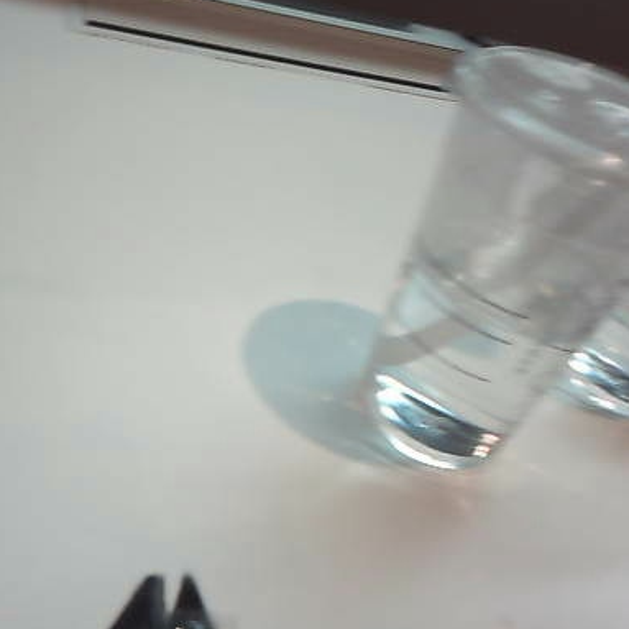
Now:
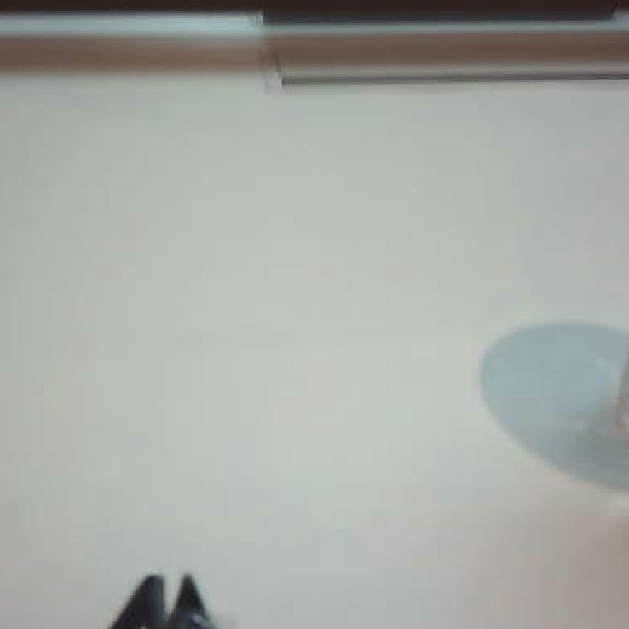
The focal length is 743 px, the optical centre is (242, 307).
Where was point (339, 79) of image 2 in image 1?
[146, 31]
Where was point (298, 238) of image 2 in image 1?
[84, 191]
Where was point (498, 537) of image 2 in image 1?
[243, 503]
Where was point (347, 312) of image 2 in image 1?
[126, 274]
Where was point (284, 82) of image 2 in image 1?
[87, 23]
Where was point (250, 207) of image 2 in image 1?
[36, 151]
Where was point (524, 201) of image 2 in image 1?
[308, 183]
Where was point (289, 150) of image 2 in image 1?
[86, 97]
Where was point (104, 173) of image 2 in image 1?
out of view
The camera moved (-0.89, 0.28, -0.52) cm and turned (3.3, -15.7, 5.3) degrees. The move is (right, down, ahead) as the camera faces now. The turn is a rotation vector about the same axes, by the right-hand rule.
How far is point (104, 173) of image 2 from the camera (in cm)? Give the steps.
Match in image 1: out of view, so can't triangulate
Depth: about 49.7 cm
